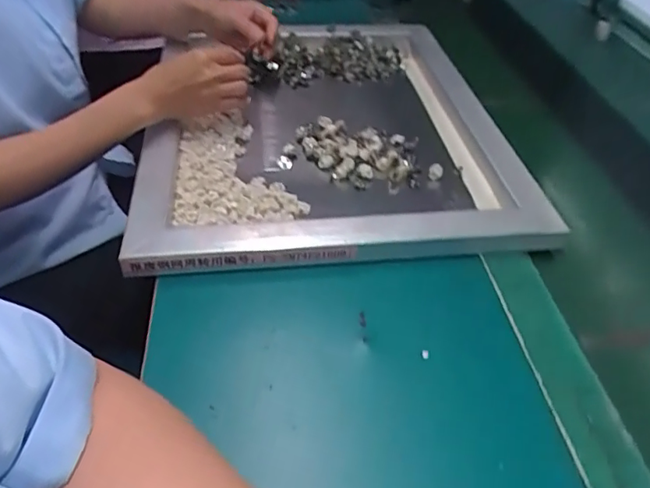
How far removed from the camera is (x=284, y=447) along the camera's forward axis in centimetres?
50.6

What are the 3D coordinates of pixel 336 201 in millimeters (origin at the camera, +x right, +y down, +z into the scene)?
(12, -45, 560)

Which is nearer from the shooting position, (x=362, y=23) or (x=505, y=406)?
(x=505, y=406)

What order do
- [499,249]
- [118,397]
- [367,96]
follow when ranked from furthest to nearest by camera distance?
1. [367,96]
2. [499,249]
3. [118,397]

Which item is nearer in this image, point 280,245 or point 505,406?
point 505,406

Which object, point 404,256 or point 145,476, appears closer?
point 145,476

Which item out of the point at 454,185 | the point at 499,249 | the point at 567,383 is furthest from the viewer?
the point at 454,185

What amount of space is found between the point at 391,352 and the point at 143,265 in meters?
0.23

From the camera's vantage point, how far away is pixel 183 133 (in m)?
0.62

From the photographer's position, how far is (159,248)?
1.551 feet

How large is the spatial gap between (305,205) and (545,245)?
0.24m

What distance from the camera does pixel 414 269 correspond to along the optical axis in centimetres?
50.5

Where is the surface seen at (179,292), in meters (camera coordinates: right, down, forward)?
(-0.136, 0.046, 0.499)

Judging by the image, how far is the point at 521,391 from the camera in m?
0.42

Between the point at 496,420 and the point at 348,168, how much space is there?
0.31 m

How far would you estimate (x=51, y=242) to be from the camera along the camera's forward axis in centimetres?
69.8

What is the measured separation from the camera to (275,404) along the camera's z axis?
50.6cm

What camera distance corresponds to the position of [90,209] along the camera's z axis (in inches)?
29.96

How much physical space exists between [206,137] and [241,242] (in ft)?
0.67

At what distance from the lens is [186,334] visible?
0.51 metres

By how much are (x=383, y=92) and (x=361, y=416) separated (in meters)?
0.51

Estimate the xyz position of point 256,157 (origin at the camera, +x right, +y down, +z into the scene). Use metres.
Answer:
(-0.085, -0.107, 0.657)

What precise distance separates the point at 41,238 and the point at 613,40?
1.07 m
